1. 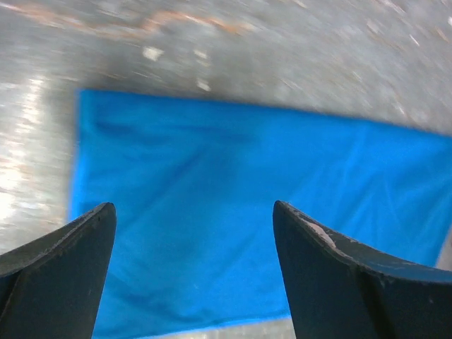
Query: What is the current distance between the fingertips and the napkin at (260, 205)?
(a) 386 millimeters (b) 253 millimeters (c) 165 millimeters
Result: (c) 165 millimeters
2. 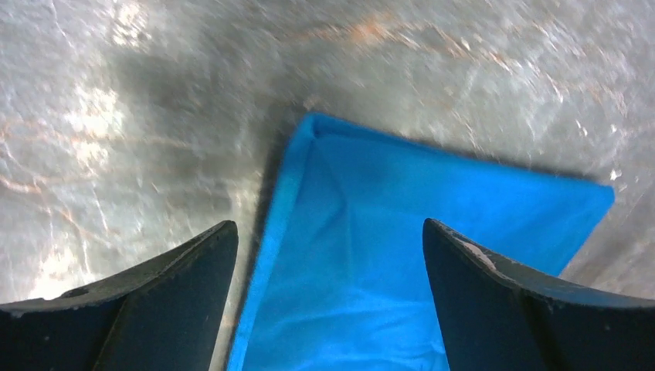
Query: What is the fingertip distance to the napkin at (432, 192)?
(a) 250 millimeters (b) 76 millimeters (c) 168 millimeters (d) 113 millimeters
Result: (b) 76 millimeters
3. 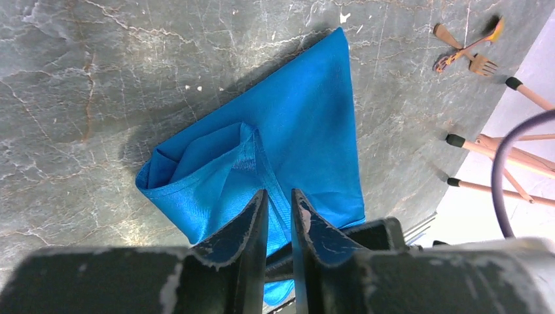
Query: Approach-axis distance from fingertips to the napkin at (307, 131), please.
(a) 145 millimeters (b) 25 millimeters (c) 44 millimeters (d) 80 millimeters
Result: (d) 80 millimeters
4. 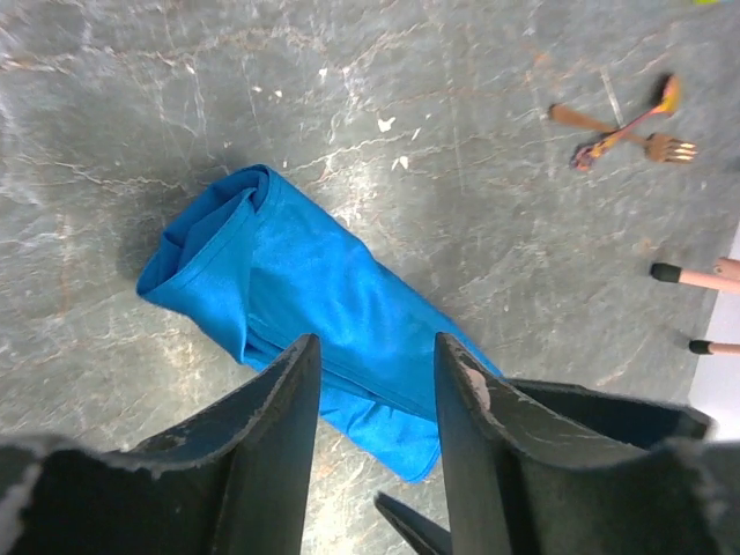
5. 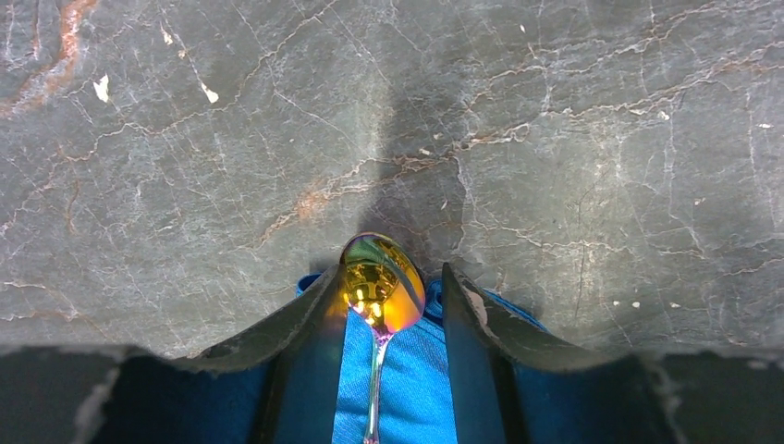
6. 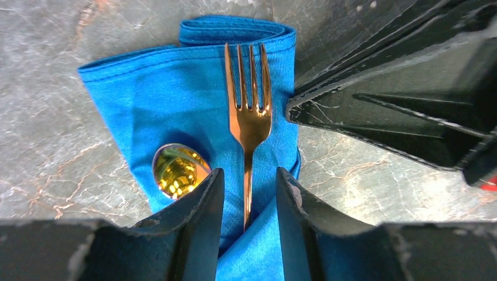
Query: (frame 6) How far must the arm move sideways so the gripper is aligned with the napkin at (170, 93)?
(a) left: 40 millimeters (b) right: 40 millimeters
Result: (a) left: 40 millimeters
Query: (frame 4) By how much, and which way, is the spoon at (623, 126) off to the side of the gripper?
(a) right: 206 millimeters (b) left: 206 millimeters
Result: (a) right: 206 millimeters
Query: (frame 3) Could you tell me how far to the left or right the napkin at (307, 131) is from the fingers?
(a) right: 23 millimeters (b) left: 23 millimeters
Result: (a) right: 23 millimeters
